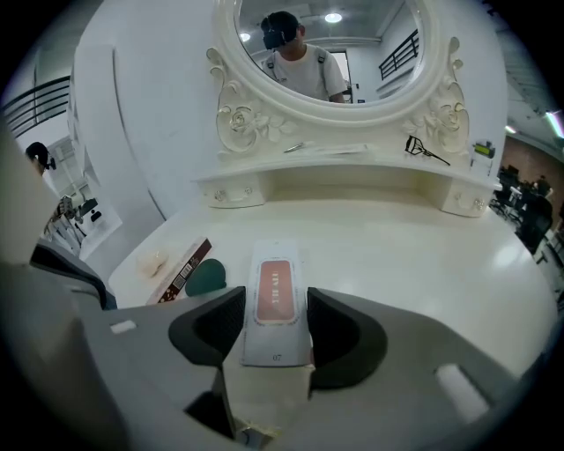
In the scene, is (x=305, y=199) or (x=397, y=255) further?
(x=305, y=199)

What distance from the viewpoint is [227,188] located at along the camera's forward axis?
269 mm

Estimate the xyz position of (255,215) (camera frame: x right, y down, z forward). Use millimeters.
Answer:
(-48, -14, 262)

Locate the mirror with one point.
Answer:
(322, 48)

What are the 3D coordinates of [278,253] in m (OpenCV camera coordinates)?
(-0.001, 0.028, 0.120)

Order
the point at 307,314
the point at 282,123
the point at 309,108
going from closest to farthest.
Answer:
1. the point at 307,314
2. the point at 309,108
3. the point at 282,123

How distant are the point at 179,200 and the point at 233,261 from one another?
2.102 ft

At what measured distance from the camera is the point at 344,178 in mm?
298

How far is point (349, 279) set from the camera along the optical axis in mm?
125

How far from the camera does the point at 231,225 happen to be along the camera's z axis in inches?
9.78

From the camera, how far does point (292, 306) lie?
0.309 feet

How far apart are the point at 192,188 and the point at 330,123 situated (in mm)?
566

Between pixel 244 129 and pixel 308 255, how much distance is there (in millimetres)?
318

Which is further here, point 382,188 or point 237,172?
point 382,188

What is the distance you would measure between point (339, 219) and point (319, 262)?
0.094m

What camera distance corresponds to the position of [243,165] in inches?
9.92

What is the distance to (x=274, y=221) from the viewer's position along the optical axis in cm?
23.4

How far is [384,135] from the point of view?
0.210 meters
